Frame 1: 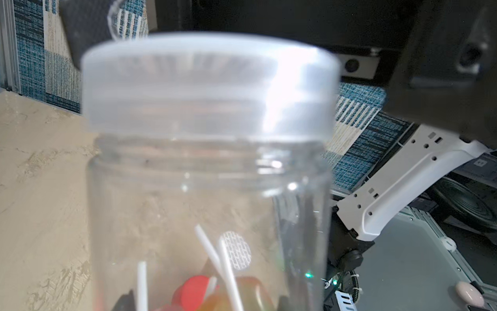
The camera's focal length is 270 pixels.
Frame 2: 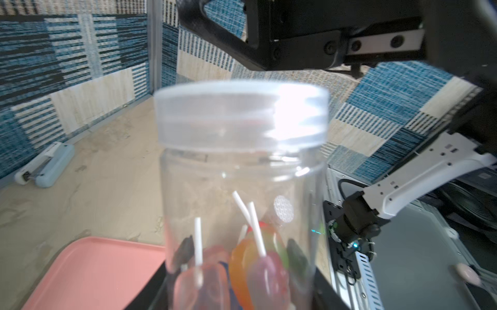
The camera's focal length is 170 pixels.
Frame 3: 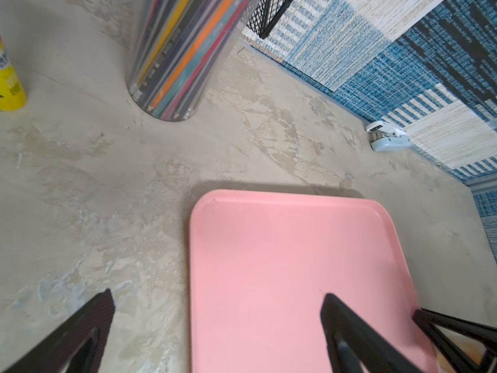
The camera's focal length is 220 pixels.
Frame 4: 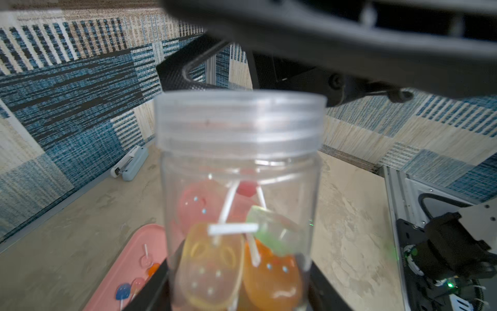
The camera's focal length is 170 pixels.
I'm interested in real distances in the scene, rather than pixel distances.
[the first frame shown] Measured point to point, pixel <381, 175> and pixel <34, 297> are 52 cm apart.
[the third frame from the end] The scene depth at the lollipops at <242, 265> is 5 cm.
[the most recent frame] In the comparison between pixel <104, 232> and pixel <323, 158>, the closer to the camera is pixel <104, 232>.
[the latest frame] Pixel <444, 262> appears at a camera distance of 30 cm.
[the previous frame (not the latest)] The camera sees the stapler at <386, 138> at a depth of 44 cm.
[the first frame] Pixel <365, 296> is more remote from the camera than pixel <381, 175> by 13 cm.
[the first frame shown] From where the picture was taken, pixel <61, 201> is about 41 cm away.
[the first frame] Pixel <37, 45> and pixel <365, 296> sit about 88 cm from each other.
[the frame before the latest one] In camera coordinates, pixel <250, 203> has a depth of 25 cm.
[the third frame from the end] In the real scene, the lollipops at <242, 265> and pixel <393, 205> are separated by 45 cm, point to point.
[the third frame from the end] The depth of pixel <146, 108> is 63 cm.
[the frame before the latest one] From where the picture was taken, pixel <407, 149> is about 55 cm away.
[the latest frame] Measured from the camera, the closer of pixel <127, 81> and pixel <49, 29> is pixel <49, 29>.
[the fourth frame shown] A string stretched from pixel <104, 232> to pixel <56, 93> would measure 28 cm.
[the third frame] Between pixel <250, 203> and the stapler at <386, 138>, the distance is 33 cm.
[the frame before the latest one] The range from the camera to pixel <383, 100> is 49 cm.
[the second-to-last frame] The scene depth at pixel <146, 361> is 16 cm.
